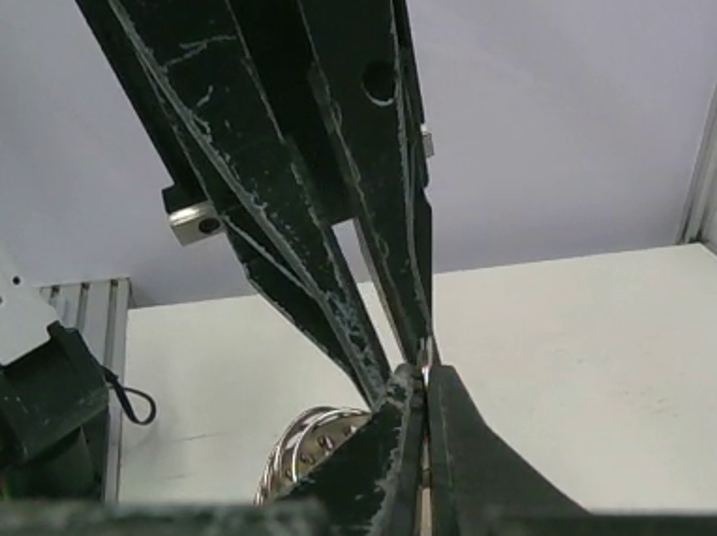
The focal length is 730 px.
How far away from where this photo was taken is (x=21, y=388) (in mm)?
472

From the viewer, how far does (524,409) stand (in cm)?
64.6

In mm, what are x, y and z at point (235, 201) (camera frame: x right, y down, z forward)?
(-30, -16, 184)

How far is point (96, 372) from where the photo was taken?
50.9 centimetres

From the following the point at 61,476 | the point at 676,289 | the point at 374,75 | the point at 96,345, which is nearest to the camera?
the point at 374,75

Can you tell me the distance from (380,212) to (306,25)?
0.041 meters

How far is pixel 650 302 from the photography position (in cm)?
79.5

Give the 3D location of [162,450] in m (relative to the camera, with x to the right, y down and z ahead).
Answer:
(-0.159, 0.150, 0.609)

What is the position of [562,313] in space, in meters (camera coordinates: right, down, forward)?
(0.222, 0.050, 0.776)

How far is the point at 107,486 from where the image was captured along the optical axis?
575 mm

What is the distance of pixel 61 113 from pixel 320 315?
0.626 meters

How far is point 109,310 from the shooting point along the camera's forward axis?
785 mm

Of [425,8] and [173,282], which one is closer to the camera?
[425,8]

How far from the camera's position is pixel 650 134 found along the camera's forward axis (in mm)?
880

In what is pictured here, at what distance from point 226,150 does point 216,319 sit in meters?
0.628

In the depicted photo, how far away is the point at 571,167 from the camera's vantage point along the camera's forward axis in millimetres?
882

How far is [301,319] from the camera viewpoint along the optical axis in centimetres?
19.9

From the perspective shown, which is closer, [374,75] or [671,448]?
[374,75]

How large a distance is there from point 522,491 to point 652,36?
2.785ft

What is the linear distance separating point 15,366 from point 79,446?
0.091 m

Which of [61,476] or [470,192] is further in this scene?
[470,192]

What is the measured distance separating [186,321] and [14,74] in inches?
10.92

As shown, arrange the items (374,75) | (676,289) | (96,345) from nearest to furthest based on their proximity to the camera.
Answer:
(374,75) < (96,345) < (676,289)
